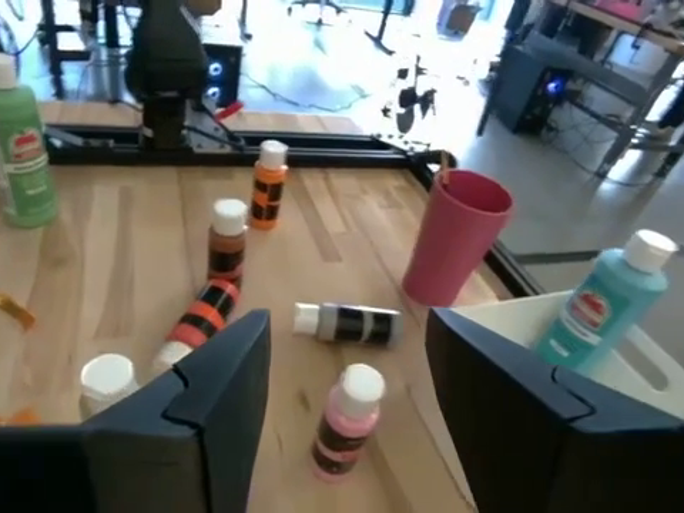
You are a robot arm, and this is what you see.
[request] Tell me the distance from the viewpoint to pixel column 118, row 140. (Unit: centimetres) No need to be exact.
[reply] It's roughly 60 cm from the lens.
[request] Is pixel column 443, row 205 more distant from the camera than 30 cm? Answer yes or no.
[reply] yes
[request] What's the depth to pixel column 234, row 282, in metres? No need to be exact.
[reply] Depth: 0.42 m.
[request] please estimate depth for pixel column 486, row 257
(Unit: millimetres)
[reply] About 583 mm.
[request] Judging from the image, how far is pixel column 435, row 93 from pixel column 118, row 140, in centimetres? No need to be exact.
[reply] That's roughly 237 cm.
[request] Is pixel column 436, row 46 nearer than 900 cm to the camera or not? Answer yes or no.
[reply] yes
